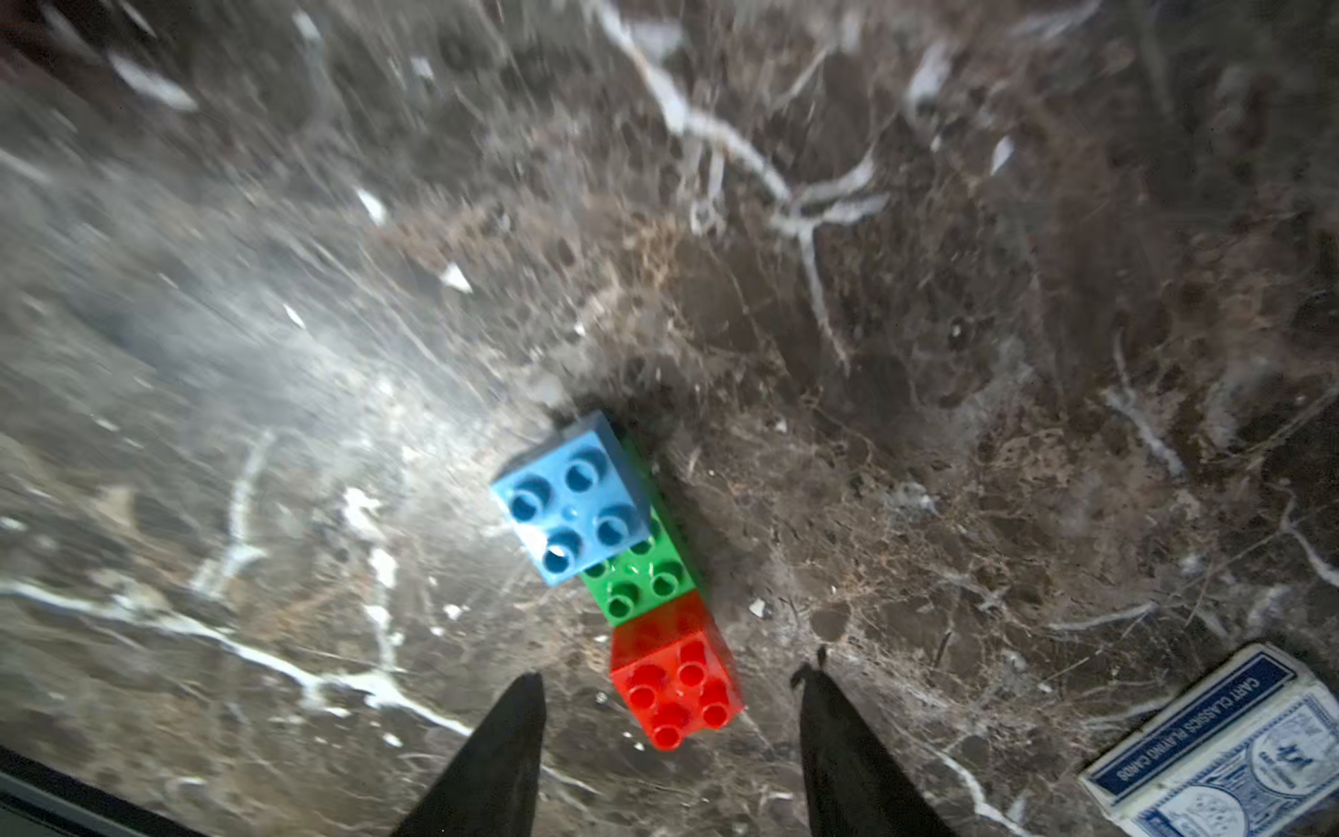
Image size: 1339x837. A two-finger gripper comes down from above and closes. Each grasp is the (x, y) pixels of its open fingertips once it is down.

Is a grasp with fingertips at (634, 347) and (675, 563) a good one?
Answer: No

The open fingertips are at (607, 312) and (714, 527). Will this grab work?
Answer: No

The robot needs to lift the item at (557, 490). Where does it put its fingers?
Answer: [[497, 518], [682, 422]]

